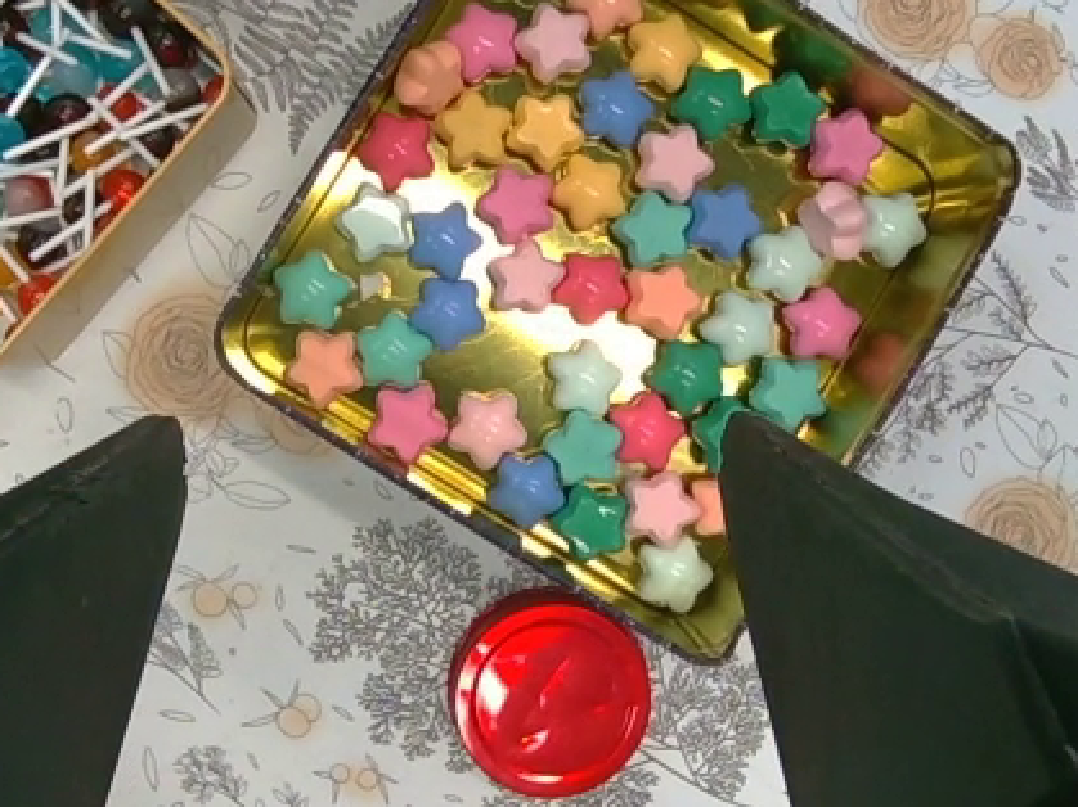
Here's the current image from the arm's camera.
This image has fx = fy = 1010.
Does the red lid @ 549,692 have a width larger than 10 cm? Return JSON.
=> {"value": false}
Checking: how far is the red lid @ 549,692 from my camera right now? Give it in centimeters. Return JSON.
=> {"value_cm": 31.4}
